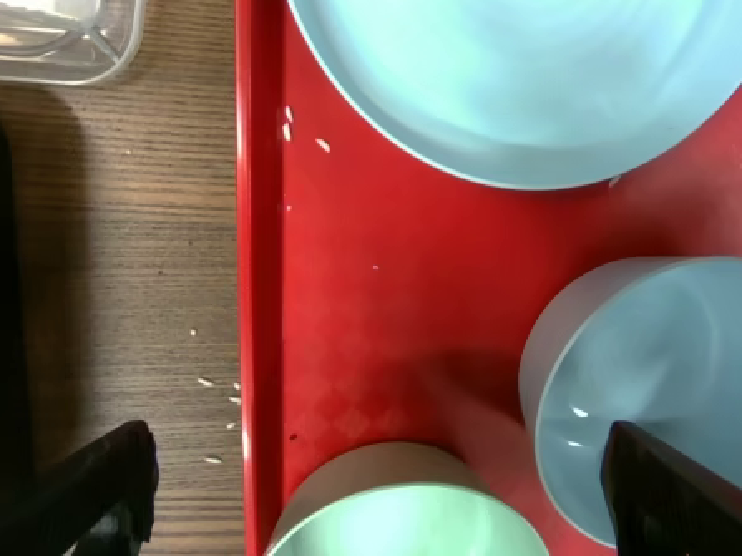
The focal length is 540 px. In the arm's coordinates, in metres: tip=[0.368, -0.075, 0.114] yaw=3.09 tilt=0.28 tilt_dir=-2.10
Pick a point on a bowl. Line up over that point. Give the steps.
Bowl: pixel (666, 349)
Going straight down, the gripper lands at: (342, 280)
Gap right in the image ≈ 0.142 m
Gap up in the image ≈ -0.034 m
Image right, in the arm's axes = (cos(yaw), sin(yaw)) = (cos(3.09), sin(3.09)) = (-0.999, 0.052)
Image up, in the arm's axes = (-sin(yaw), cos(yaw)) = (-0.052, -0.999)
Move = gap right · image right + gap up · image up = 0.142 · (-0.999, 0.052) + (-0.034) · (-0.052, -0.999) = (-0.140, 0.041) m
Target = tip + move = (0.368, -0.075) + (-0.140, 0.041) = (0.228, -0.034) m
Distance to move = √((-0.140)² + 0.041²) = 0.146 m
Lined up to begin with (within 0.02 m)? 0.146 ≥ 0.02, so no
